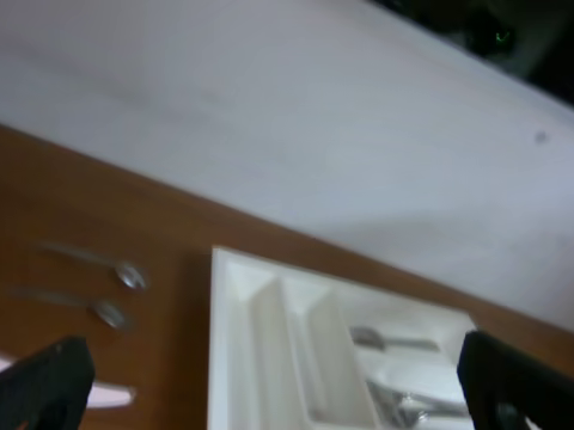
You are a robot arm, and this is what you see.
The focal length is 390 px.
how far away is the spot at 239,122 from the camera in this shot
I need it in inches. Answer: 24.6 in
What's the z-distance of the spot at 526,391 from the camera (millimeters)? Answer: 72 mm
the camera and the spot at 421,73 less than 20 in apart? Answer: no
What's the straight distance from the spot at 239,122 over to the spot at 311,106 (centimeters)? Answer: 11.7 cm
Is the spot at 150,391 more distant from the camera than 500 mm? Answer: no
